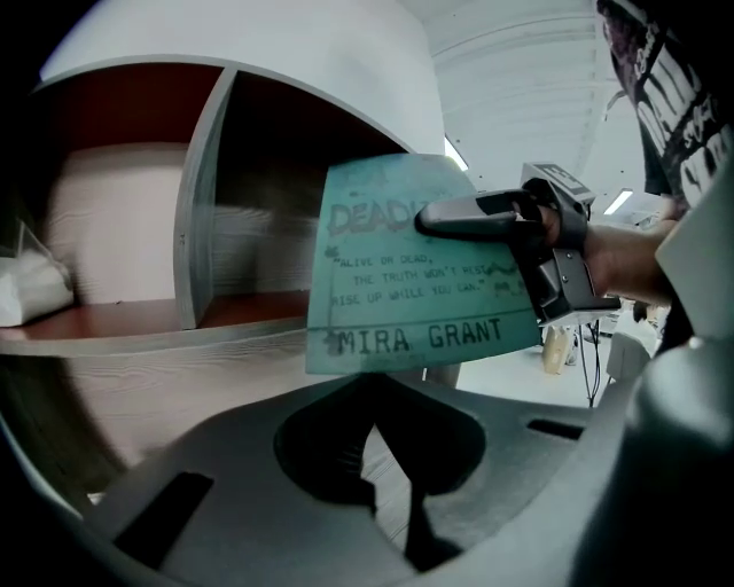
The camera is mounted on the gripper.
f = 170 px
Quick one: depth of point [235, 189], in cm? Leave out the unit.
17.6

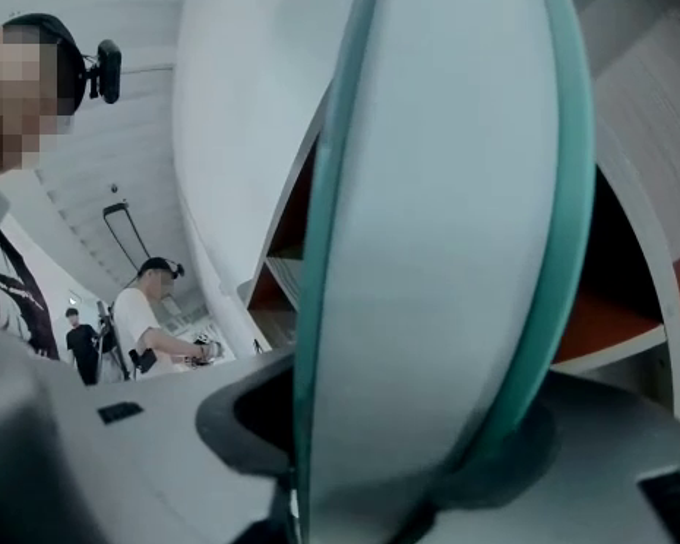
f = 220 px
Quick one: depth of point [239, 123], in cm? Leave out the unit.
47.2

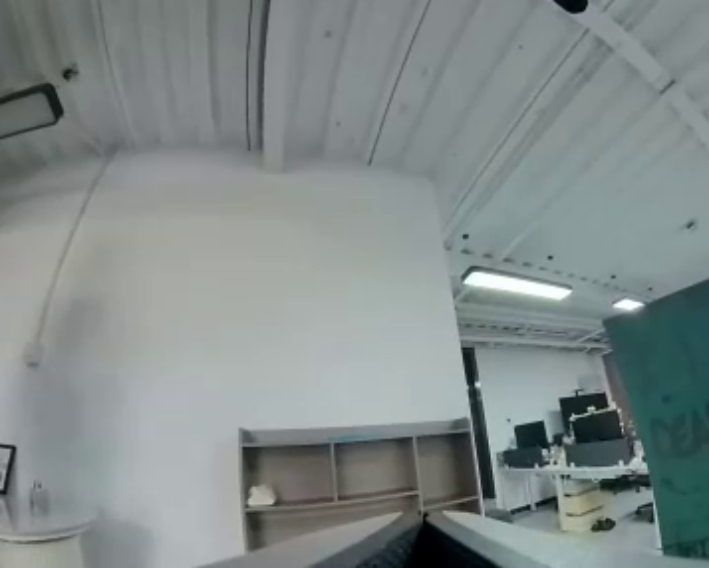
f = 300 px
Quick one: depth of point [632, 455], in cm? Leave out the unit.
160.5

